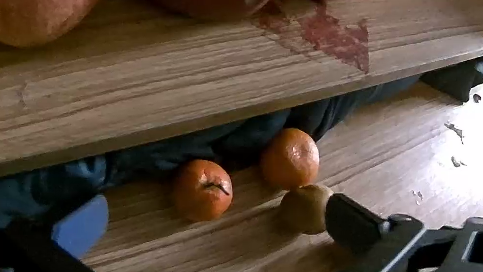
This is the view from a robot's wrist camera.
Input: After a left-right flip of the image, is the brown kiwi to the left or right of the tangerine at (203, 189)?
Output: Left
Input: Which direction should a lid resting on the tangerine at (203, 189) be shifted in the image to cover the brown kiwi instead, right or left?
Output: Right
